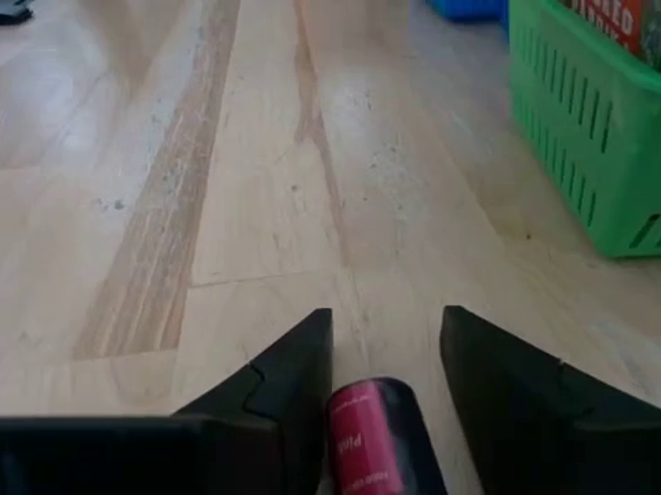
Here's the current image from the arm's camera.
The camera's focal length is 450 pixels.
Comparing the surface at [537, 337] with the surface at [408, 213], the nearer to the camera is the surface at [537, 337].
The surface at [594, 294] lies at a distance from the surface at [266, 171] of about 13 cm.
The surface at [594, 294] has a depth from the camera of 12 cm.
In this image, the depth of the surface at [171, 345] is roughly 12 cm.
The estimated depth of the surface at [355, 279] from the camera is 13 cm.
